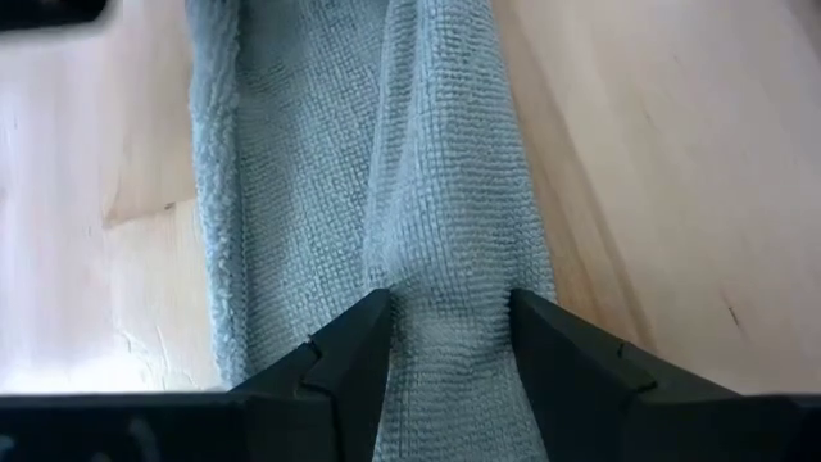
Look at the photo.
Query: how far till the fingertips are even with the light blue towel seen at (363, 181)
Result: ~1.0 in
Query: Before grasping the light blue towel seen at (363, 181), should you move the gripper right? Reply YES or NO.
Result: NO
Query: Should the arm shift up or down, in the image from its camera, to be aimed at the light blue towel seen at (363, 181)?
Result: up
